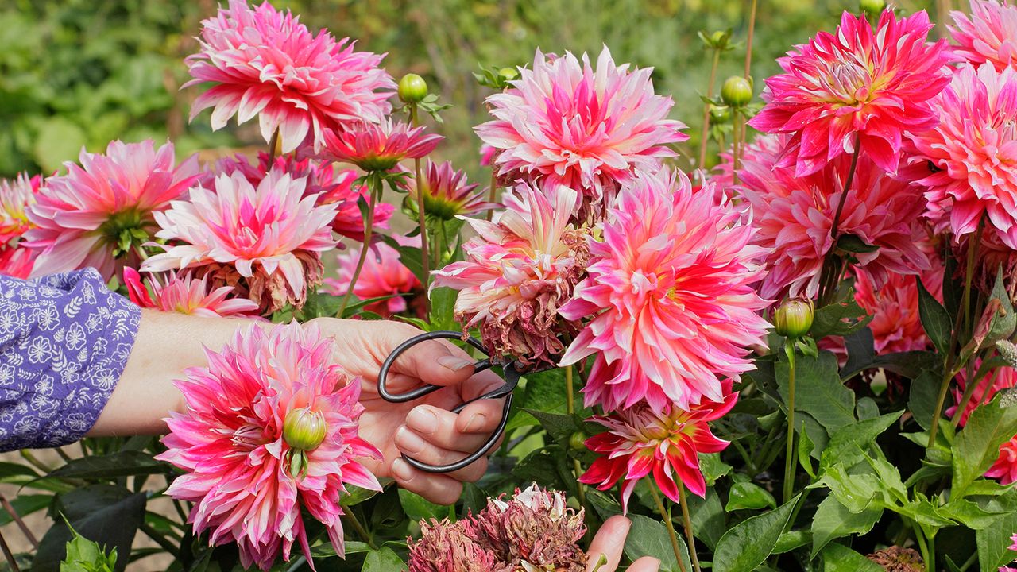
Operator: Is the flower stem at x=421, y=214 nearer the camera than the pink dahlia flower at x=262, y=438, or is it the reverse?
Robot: The pink dahlia flower.
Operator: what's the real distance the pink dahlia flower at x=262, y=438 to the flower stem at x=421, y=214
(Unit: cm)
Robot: Approximately 21.2 centimetres.
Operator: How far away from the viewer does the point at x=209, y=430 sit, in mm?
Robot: Approximately 719 millimetres.
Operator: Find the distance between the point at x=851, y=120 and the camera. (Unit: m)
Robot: Approximately 0.717 metres.
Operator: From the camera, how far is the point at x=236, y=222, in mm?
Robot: Approximately 835 millimetres.
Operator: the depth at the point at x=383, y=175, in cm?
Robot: Approximately 87.0 centimetres.
